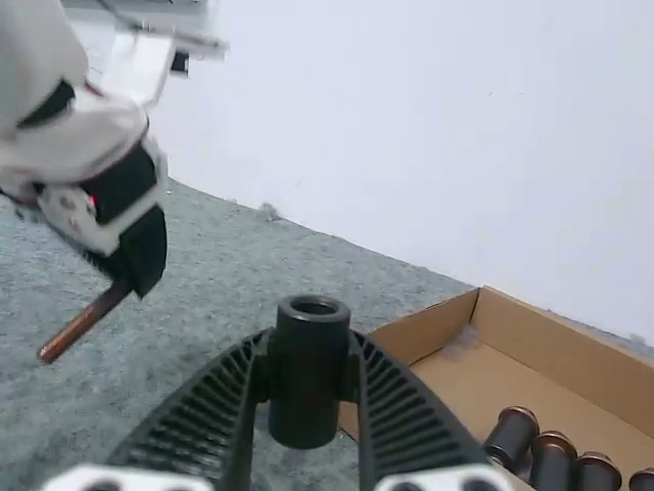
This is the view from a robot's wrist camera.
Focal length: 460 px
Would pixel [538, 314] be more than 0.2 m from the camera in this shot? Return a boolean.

true

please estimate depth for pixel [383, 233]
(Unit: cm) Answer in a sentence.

In this image, the depth of pixel [383, 233] is roughly 51.3 cm.

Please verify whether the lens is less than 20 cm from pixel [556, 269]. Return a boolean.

false

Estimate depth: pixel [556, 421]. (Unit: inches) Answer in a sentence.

Looking through the camera, pixel [556, 421] is about 10.7 in away.

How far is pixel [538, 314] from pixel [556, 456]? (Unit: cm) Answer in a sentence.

Between pixel [538, 314] and pixel [556, 456], the distance is 11.4 cm.

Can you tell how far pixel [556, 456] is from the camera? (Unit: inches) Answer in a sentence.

Relative to the camera, pixel [556, 456] sits at a depth of 8.7 in.

